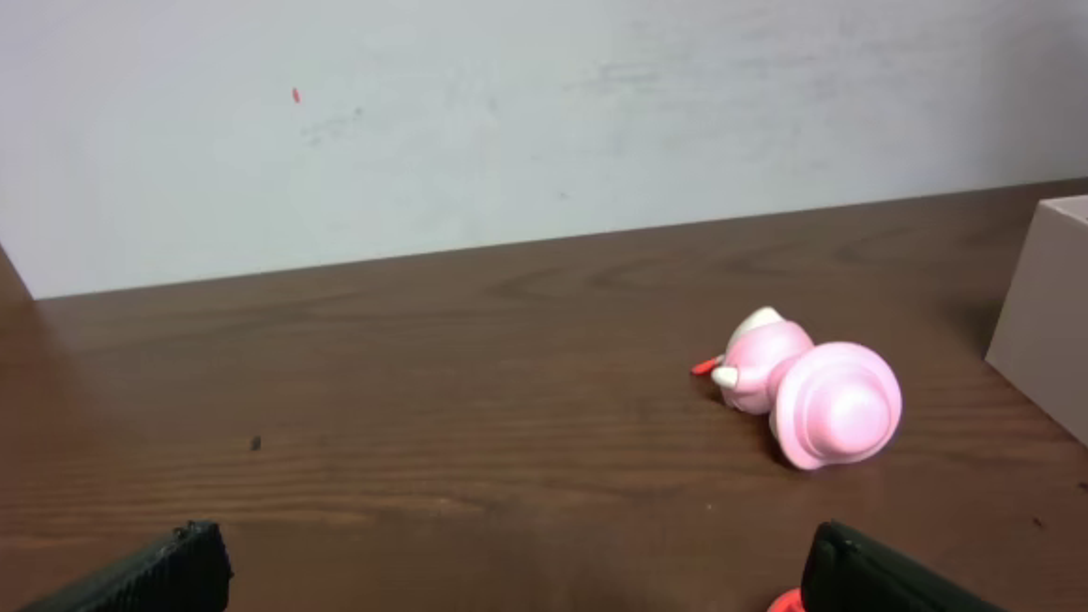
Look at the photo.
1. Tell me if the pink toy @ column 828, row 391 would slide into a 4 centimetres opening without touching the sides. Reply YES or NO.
NO
